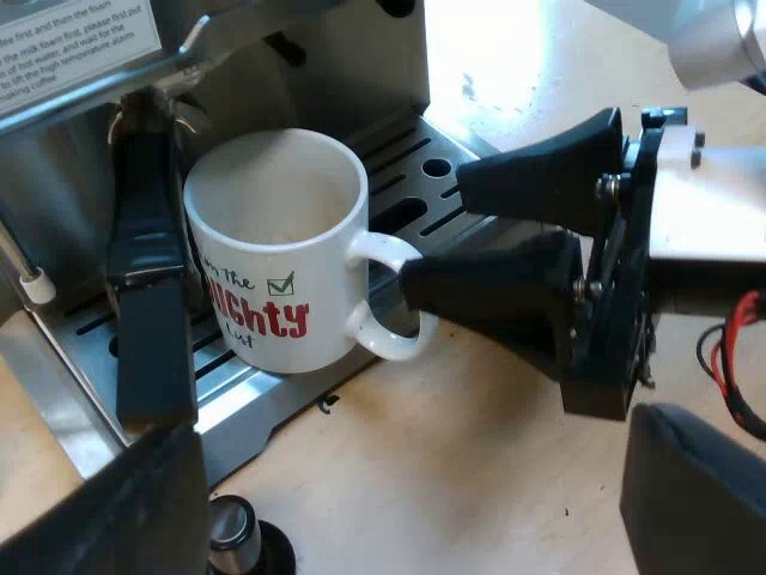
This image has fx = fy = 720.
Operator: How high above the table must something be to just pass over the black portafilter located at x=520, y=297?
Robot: 18.9 cm
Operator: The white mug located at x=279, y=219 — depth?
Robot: 35.3 cm
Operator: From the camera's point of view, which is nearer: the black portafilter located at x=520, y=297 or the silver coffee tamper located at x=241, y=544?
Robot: the black portafilter
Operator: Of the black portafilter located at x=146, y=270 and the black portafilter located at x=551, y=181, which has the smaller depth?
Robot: the black portafilter located at x=146, y=270
